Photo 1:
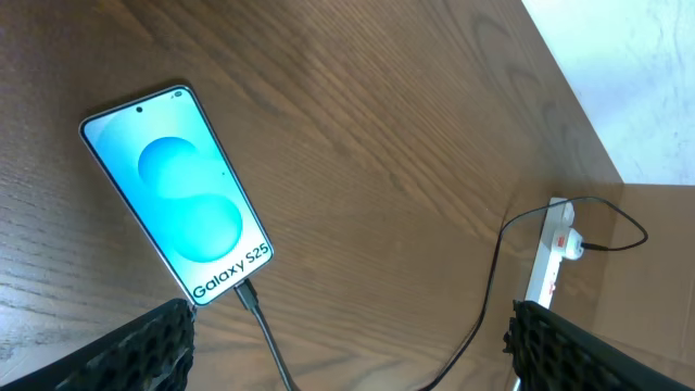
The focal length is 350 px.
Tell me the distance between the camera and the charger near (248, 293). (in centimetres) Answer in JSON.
{"value_cm": 28.3}
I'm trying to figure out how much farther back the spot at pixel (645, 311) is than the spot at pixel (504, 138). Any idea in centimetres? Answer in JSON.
{"value_cm": 31.0}
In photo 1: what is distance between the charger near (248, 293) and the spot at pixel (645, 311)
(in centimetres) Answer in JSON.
{"value_cm": 97.9}
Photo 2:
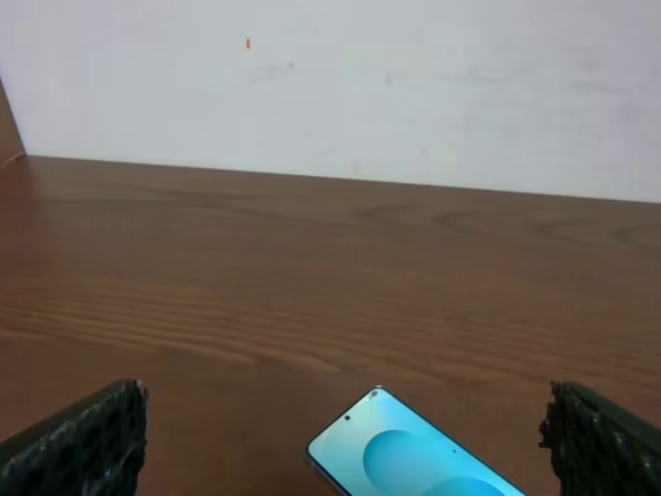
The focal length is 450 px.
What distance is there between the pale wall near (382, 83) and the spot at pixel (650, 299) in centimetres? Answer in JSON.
{"value_cm": 37.4}
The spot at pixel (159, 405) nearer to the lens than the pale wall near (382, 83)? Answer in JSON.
{"value": true}
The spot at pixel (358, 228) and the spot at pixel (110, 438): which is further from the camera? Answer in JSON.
{"value": "spot at pixel (358, 228)"}
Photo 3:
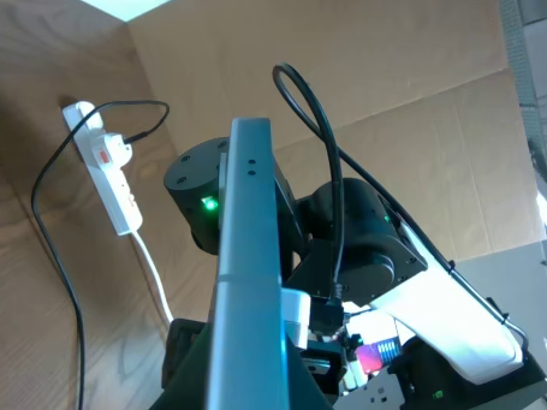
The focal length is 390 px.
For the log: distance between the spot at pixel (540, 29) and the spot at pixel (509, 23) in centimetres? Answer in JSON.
{"value_cm": 19.7}
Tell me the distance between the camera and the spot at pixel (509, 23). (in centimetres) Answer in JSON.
{"value_cm": 289.0}
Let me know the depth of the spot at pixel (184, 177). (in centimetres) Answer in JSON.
{"value_cm": 24.9}
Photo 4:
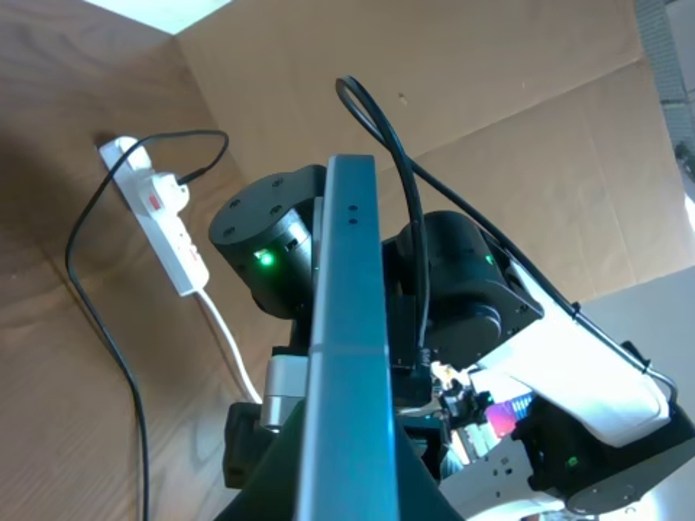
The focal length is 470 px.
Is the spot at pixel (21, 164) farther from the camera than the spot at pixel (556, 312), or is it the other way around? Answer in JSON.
{"value": "spot at pixel (21, 164)"}
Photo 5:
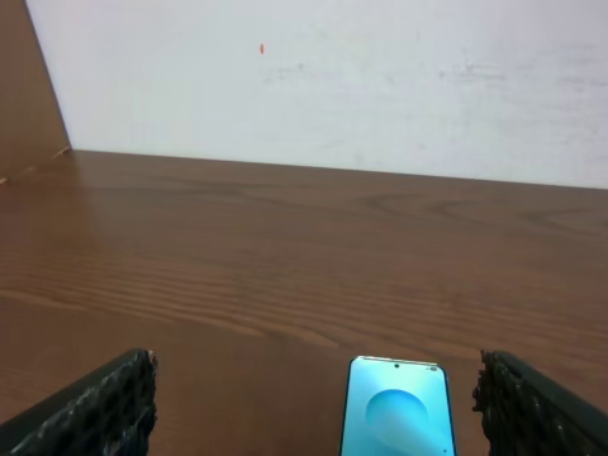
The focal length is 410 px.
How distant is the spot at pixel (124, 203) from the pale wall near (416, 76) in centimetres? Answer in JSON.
{"value_cm": 41.6}
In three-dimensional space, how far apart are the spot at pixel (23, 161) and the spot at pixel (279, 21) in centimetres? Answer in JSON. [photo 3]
{"value_cm": 65.1}
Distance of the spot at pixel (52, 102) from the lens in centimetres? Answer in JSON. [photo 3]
{"value_cm": 51.8}
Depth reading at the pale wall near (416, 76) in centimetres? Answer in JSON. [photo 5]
{"value_cm": 53.9}
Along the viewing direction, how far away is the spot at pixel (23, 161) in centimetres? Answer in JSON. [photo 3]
{"value_cm": 42.6}
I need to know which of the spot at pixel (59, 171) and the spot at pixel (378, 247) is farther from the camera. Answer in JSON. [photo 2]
{"value": "spot at pixel (59, 171)"}
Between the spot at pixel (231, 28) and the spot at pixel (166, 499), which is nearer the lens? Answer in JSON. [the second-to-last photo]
{"value": "spot at pixel (166, 499)"}
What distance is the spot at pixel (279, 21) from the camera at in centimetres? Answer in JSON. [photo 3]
{"value_cm": 87.7}
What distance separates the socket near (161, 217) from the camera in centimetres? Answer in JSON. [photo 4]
{"value_cm": 56.7}
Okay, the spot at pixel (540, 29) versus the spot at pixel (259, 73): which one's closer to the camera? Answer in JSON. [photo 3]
{"value": "spot at pixel (259, 73)"}
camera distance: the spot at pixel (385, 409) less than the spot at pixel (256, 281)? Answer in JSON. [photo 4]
{"value": true}
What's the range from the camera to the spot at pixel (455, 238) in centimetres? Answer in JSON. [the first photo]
{"value_cm": 46.7}
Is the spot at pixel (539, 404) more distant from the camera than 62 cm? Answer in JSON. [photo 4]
{"value": false}
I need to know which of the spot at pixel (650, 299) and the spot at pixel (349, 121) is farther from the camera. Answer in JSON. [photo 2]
{"value": "spot at pixel (349, 121)"}
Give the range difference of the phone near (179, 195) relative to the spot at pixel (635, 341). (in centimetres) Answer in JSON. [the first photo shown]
{"value_cm": -59.5}
